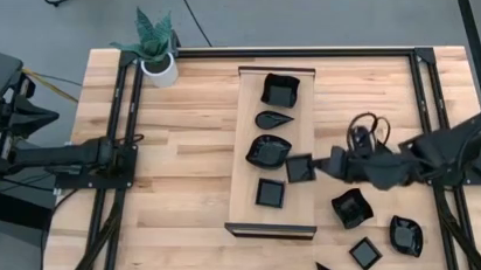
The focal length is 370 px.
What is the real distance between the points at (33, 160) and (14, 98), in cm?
26.1
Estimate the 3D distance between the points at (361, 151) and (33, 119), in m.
0.63
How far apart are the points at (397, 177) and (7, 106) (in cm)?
73.0
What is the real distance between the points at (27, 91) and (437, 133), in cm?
81.6
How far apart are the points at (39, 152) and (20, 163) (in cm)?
4.7
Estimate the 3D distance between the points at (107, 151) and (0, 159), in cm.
27.5
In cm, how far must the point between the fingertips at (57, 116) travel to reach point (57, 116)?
0.2
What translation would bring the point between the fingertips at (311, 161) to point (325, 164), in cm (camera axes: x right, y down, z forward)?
2.6, 0.1, -3.0
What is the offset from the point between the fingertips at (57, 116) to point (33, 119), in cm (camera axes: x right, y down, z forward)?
-3.6, 0.6, -1.7
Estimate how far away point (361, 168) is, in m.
0.73
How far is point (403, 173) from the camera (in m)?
0.63
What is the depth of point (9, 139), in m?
0.69
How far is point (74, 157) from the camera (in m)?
0.92
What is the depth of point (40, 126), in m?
0.71
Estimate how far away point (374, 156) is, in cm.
73.1
